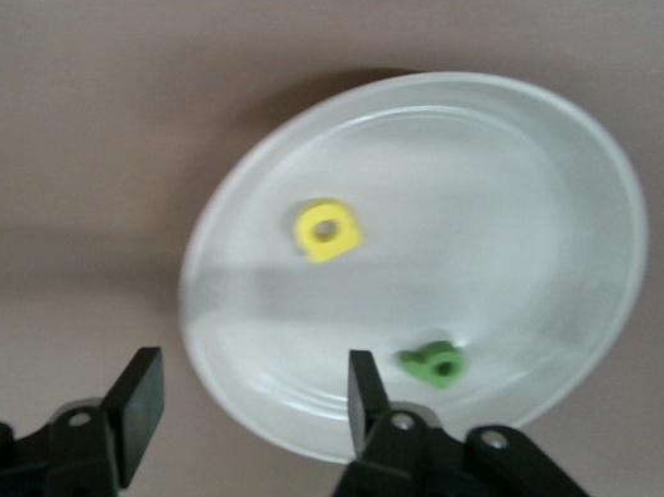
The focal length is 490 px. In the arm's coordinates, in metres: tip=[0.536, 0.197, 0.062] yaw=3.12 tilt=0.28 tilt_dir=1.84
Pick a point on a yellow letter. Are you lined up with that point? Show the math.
Yellow letter: pixel (328, 232)
Where the gripper would land: (253, 278)
Error right in the picture ≈ 0.033 m
Error up in the picture ≈ 0.023 m
Picture right, in the arm's axes = (cos(yaw), sin(yaw)) = (cos(3.12), sin(3.12)) = (-1.000, 0.022)
Picture up, in the arm's axes = (-sin(yaw), cos(yaw)) = (-0.022, -1.000)
Move = error right · picture right + error up · picture up = 0.033 · (-1.000, 0.022) + 0.023 · (-0.022, -1.000) = (-0.034, -0.022) m
Goal = tip + move = (0.536, 0.197) + (-0.034, -0.022) = (0.502, 0.175) m
Distance to move = √((-0.034)² + (-0.022)²) = 0.040 m
Lined up (within 0.02 m)? 0.040 ≥ 0.02, so no
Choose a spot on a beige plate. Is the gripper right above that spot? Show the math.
Beige plate: pixel (591, 154)
Where the gripper would land: (253, 278)
Error right in the picture ≈ 0.136 m
Error up in the picture ≈ 0.058 m
Picture right, in the arm's axes = (cos(yaw), sin(yaw)) = (cos(3.12), sin(3.12)) = (-1.000, 0.022)
Picture up, in the arm's axes = (-sin(yaw), cos(yaw)) = (-0.022, -1.000)
Move = error right · picture right + error up · picture up = 0.136 · (-1.000, 0.022) + 0.058 · (-0.022, -1.000) = (-0.137, -0.055) m
Goal = tip + move = (0.536, 0.197) + (-0.137, -0.055) = (0.399, 0.142) m
Distance to move = √((-0.137)² + (-0.055)²) = 0.148 m
Lined up (within 0.02 m)? 0.148 ≥ 0.02, so no
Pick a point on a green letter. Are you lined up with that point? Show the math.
Green letter: pixel (433, 363)
Where the gripper would land: (253, 278)
Error right in the picture ≈ 0.088 m
Error up in the picture ≈ -0.054 m
Picture right, in the arm's axes = (cos(yaw), sin(yaw)) = (cos(3.12), sin(3.12)) = (-1.000, 0.022)
Picture up, in the arm's axes = (-sin(yaw), cos(yaw)) = (-0.022, -1.000)
Move = error right · picture right + error up · picture up = 0.088 · (-1.000, 0.022) + (-0.054) · (-0.022, -1.000) = (-0.087, 0.056) m
Goal = tip + move = (0.536, 0.197) + (-0.087, 0.056) = (0.449, 0.253) m
Distance to move = √((-0.087)² + 0.056²) = 0.103 m
Lined up (within 0.02 m)? 0.103 ≥ 0.02, so no
